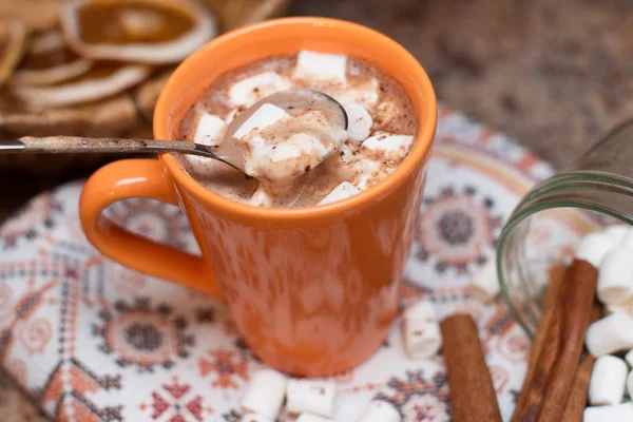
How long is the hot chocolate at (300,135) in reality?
7cm

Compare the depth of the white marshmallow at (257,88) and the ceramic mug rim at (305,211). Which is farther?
The white marshmallow

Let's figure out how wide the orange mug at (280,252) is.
11cm

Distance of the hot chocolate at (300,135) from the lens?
31cm

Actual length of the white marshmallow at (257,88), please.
2cm

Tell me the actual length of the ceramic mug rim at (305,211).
8cm

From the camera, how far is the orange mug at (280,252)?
31cm

